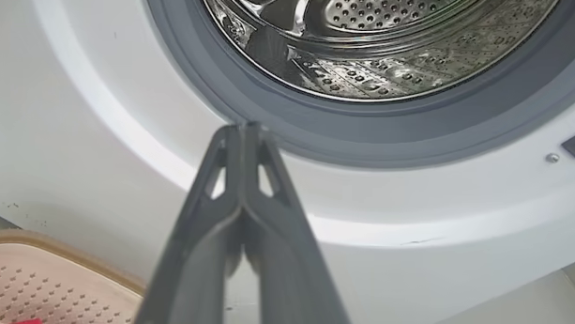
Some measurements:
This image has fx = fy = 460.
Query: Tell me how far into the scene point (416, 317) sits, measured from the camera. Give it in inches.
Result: 20.9in
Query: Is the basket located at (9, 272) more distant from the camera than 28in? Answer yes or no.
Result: no
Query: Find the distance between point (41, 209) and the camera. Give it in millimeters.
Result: 488mm
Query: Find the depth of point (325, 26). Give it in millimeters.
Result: 755mm
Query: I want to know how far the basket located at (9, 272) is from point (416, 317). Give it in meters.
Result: 0.413m
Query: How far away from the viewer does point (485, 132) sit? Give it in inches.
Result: 15.0in
